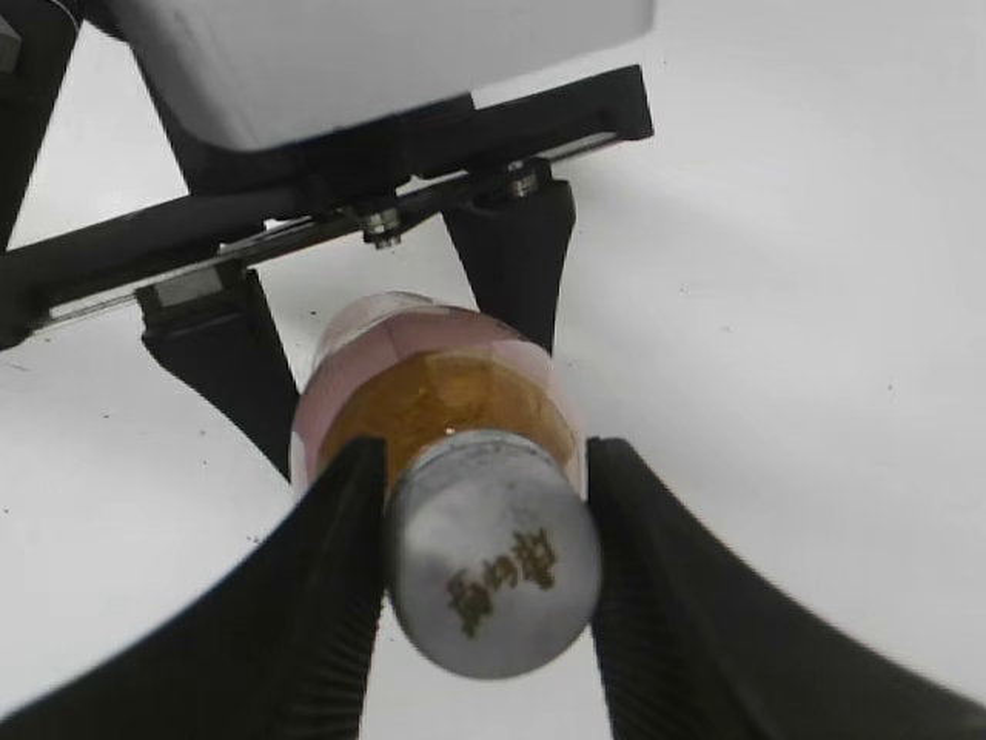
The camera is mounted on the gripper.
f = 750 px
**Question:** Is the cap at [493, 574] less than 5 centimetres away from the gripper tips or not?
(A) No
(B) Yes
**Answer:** B

